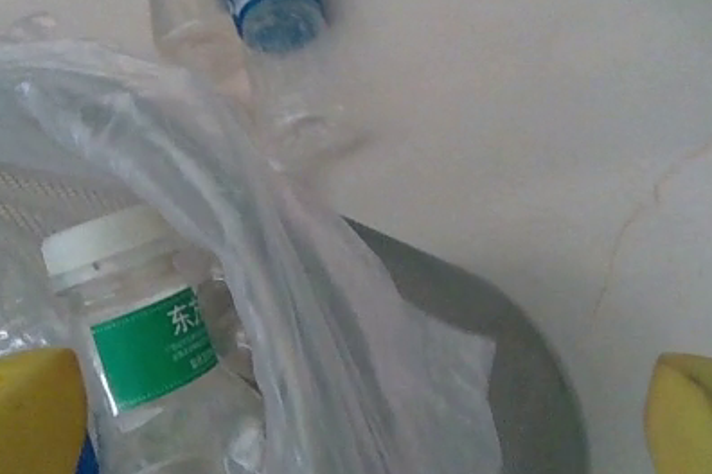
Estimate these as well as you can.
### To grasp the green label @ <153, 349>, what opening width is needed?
0.031 m

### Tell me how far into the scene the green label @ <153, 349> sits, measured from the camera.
0.213 m

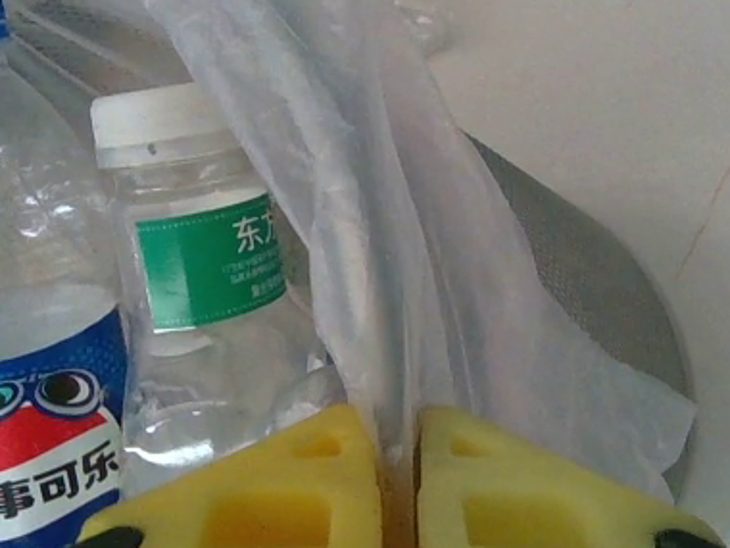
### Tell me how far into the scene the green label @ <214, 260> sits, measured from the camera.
0.186 m

